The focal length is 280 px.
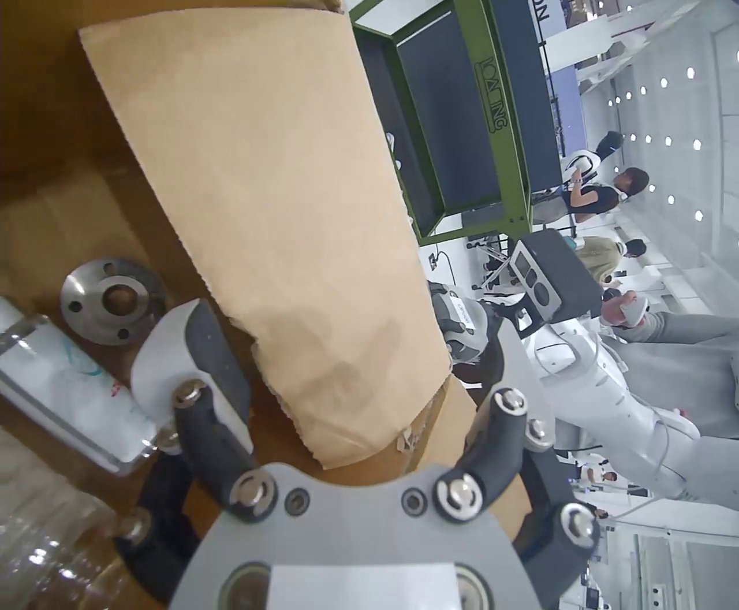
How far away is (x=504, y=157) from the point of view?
2.313 feet

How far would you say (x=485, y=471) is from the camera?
0.063 metres

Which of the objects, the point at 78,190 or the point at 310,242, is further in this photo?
the point at 78,190

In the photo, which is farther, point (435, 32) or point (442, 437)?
point (435, 32)

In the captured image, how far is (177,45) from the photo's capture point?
93 mm

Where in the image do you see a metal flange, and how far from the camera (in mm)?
(111, 301), 172 mm

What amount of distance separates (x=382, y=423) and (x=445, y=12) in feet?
3.987

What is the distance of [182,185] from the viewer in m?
0.104

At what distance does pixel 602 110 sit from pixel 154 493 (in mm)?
6410

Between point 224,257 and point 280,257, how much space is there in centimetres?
2.4

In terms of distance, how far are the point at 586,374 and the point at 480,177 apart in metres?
1.037

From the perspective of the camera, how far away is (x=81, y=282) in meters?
0.158

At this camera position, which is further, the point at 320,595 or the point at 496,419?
the point at 496,419

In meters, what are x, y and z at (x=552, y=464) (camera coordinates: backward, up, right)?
(-0.073, -0.043, 0.053)

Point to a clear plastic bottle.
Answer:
(47, 548)

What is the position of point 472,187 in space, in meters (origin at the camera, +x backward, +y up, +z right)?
(-1.160, 0.511, 0.480)

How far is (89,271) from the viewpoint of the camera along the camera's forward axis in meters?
0.161

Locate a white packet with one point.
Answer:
(63, 386)

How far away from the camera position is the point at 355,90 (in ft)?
0.475

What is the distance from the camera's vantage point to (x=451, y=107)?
1.070m
